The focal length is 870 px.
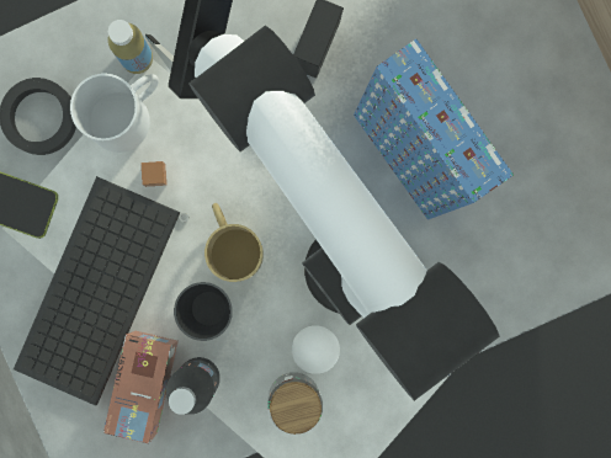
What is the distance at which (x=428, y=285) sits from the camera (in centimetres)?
87.3

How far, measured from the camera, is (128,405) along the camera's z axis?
114.9cm

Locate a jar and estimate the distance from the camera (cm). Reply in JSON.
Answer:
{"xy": [295, 403], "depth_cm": 113.6}

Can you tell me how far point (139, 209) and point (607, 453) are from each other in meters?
1.398

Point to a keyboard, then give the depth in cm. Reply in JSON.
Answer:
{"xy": [96, 291], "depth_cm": 122.0}

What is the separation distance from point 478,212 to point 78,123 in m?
0.571

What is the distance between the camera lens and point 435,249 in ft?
4.119

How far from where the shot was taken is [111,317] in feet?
3.998

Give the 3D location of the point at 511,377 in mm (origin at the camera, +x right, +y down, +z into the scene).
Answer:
(489, 353, 2093)

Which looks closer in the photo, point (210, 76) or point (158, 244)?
point (210, 76)

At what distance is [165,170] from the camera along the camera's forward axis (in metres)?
1.245

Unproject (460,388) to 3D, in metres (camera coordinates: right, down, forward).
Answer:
(0.367, 0.380, 2.087)

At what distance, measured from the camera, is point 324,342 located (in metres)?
1.181

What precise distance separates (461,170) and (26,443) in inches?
42.80

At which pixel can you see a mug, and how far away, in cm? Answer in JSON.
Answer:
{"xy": [233, 250], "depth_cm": 124.2}

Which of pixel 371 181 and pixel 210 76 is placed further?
pixel 371 181

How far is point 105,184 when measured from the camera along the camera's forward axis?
1231 millimetres

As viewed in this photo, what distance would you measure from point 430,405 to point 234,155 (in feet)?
3.479

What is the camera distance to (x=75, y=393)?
1.214 meters
